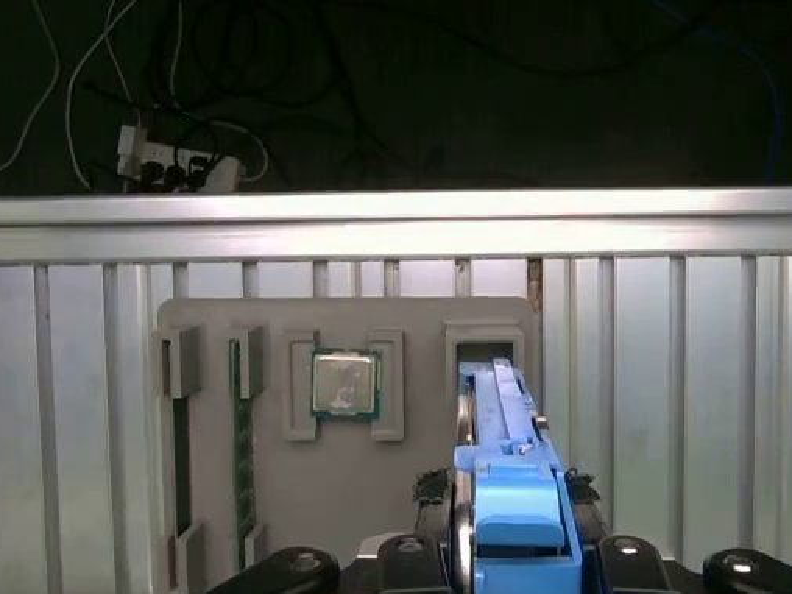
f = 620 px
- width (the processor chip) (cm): 3.7
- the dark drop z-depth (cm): 113.3
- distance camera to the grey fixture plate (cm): 33.8
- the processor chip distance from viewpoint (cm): 32.4
